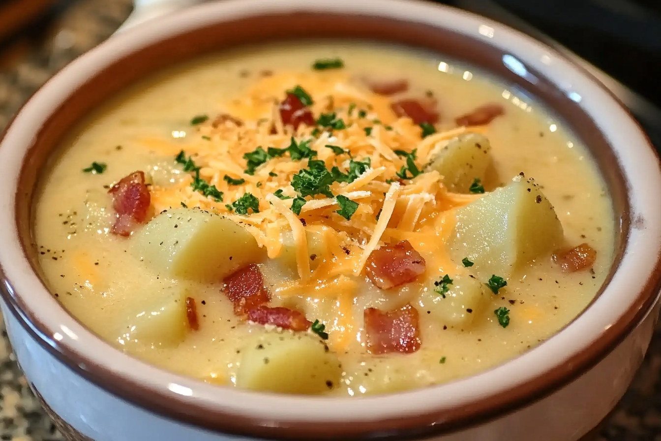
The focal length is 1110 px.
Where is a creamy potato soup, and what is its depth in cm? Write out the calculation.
Location: (324, 220)
Edges: (34, 220), (613, 224)
Span in pixels = sqrt((613 - 34)^2 + (224 - 220)^2) = 579 px
True span ≈ 11.4 cm
Distance from the camera = focal length * true span / span in pixels = 1110 * 11.4 / 579 = 21.9 cm
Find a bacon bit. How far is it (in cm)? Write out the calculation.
Location: (130, 203)
Edges: (124, 235), (135, 171)
Span in pixels = sqrt((135 - 124)^2 + (235 - 171)^2) = 65 px
True span ≈ 1.3 cm
Distance from the camera = focal length * true span / span in pixels = 1110 * 1.3 / 65 = 22.2 cm
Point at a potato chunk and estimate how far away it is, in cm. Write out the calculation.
Location: (195, 245)
Edges: (132, 238), (261, 250)
Span in pixels = sqrt((261 - 132)^2 + (250 - 238)^2) = 130 px
True span ≈ 2.5 cm
Distance from the camera = focal length * true span / span in pixels = 1110 * 2.5 / 130 = 21.3 cm
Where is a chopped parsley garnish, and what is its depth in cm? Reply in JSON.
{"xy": [313, 180], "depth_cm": 22.0}
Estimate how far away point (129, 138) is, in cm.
25.3
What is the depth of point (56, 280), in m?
0.211
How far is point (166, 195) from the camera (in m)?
0.232
